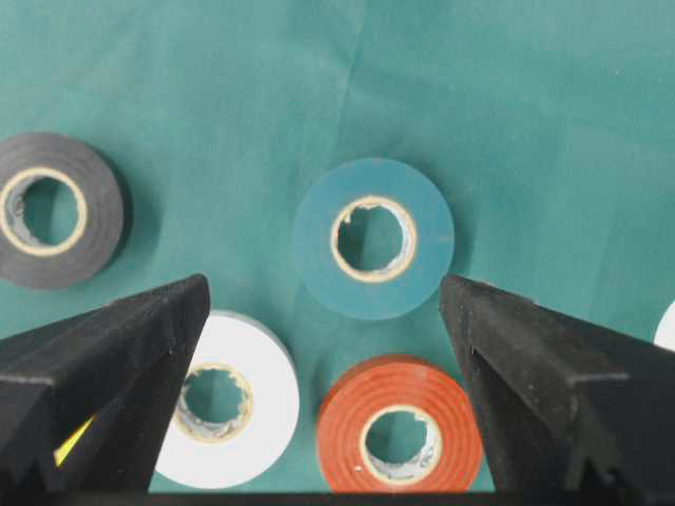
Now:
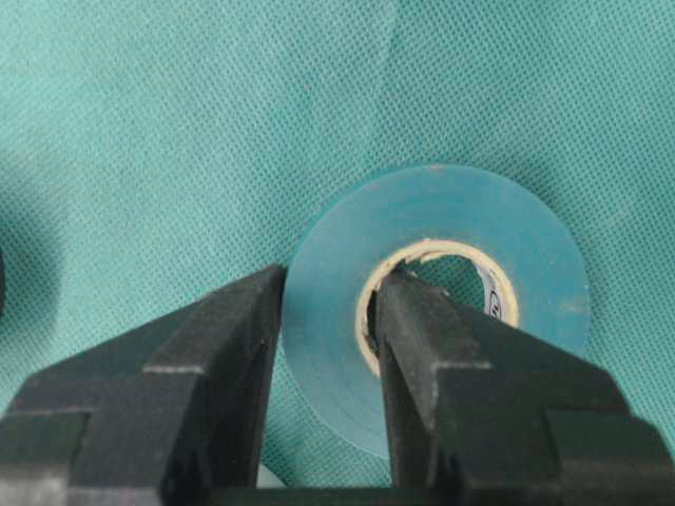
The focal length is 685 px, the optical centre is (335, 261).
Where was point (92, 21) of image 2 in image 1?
[190, 81]
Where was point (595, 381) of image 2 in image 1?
on the gripper
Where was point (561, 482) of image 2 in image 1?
on the gripper
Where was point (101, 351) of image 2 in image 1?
on the gripper
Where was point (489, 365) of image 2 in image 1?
on the gripper
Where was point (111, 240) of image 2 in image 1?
[192, 196]
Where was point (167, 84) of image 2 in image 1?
[227, 114]
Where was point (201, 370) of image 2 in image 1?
on the gripper
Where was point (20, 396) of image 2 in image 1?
on the gripper
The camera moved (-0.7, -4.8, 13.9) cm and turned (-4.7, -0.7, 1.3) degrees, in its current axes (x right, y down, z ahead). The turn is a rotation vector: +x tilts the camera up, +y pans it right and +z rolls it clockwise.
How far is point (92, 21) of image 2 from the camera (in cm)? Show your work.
Same point in image 1: (190, 81)
Lens distortion: small
Without the rotation = (190, 81) rotated by (4.7, 0.7, -1.3) degrees = (190, 23)
Parallax in x = 190 - 92 = 98 px
Pixels from centre = 190 - 335 = -145 px
Depth = (focal length * move right - pixels from centre * move ahead) / parallax = (685 * (-0.7) - (-145) * 13.9) / 98 = (-479.5 - (-2015.5)) / 98 = 1536 / 98 = 15.7 cm
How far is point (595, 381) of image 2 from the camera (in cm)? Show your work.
Same point in image 1: it moves with the camera, so can't triangulate
Depth ~ 8.5 cm
